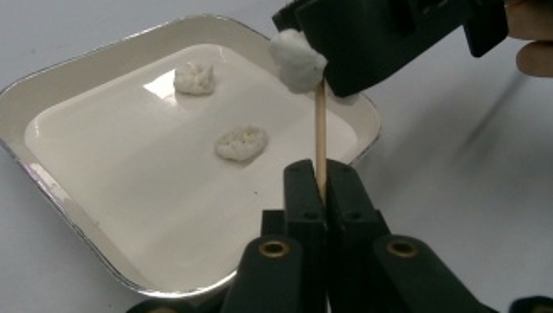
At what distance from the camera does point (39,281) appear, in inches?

I'd estimate 5.4 in.

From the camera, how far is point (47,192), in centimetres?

14.2 cm from the camera.

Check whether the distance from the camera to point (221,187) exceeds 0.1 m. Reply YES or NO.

YES

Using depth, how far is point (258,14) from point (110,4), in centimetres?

11.2 cm

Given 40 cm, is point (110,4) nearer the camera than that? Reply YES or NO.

YES

